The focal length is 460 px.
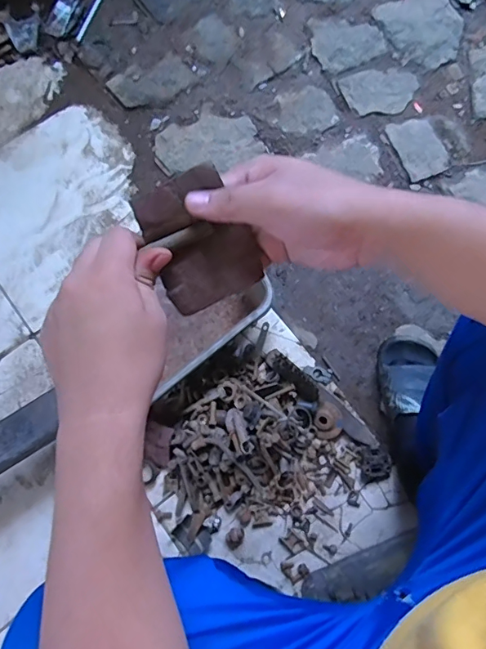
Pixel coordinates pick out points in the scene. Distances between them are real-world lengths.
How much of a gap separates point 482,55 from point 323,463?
93.8 centimetres

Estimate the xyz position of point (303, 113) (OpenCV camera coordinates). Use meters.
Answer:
(0.131, -0.459, 1.011)

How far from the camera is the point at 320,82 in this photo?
3.321ft

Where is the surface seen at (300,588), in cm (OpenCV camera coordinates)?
(9.7, 44.5, 78.7)

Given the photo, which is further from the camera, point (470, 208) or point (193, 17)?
point (193, 17)

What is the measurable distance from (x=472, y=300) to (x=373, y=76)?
2.804 feet

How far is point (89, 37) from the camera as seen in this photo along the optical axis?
3.371 feet

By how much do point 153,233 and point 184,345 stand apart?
552 millimetres

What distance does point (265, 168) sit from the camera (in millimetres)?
323

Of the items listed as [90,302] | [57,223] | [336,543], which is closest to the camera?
[90,302]

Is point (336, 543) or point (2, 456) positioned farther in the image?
point (336, 543)

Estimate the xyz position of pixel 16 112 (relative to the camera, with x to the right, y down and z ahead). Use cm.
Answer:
(-48.9, -45.8, 99.9)

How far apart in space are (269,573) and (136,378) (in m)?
0.63

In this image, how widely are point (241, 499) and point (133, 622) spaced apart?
55.5cm

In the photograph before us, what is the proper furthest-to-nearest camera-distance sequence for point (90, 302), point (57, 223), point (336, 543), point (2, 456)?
1. point (57, 223)
2. point (336, 543)
3. point (2, 456)
4. point (90, 302)

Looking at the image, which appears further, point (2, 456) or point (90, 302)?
point (2, 456)

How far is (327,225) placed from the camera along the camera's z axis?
312 mm

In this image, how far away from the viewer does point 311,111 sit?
1011 millimetres

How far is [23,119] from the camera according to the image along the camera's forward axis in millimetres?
996

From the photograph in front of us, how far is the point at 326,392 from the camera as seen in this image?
2.810 feet

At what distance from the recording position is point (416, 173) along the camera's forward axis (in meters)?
0.97

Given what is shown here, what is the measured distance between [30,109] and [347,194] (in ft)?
3.11

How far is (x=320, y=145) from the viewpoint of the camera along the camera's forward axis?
1.00 metres
